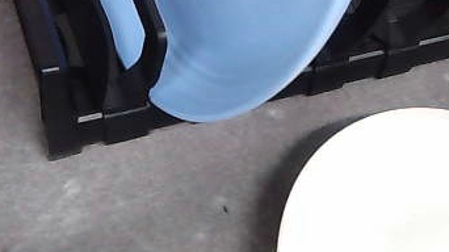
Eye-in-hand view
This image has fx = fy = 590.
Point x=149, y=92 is 3 centimetres above the table.
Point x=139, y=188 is 0 centimetres above the table.
